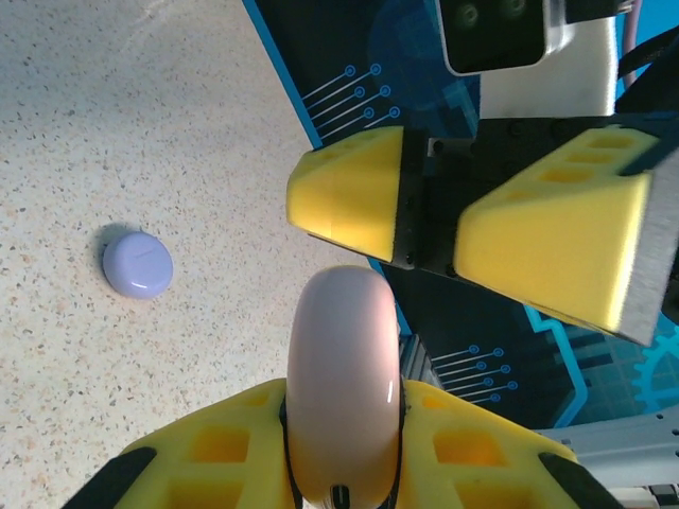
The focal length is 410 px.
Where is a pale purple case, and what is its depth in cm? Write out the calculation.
Pixel: (136, 264)
Edge pixels: (101, 265), (173, 265)
Span in the image = 173 - 101 = 72 px
True span ≈ 4.8 cm
Distance from the camera = focal length × true span / span in the image = 410 × 4.8 / 72 = 27.3 cm
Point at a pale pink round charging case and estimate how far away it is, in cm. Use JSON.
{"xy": [342, 383], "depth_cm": 6.8}
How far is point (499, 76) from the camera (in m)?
0.16
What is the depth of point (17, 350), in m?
0.22
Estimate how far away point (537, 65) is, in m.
0.15
